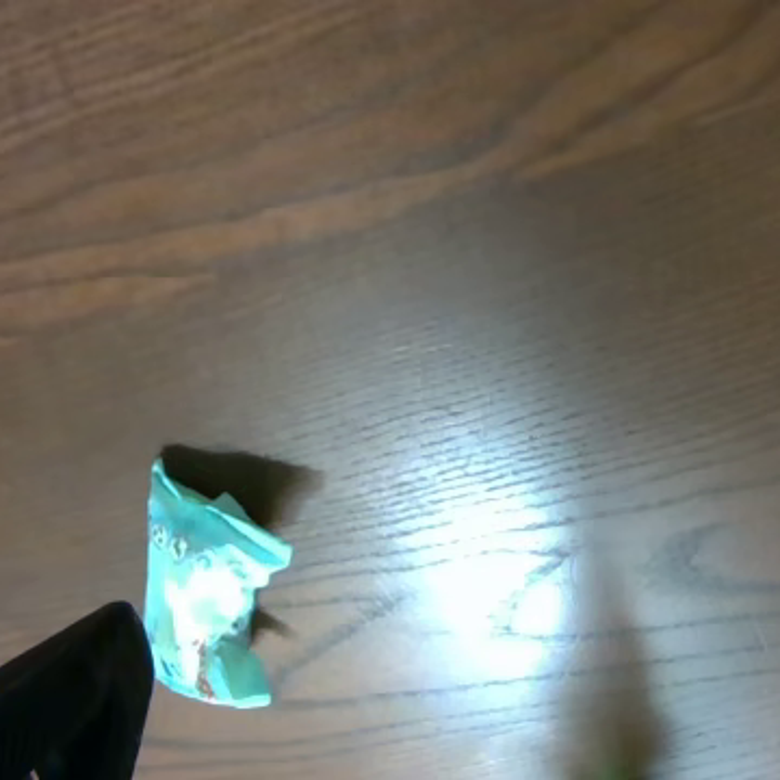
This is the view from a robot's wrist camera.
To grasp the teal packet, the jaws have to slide left.
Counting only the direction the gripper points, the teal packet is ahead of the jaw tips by 18.1 cm.
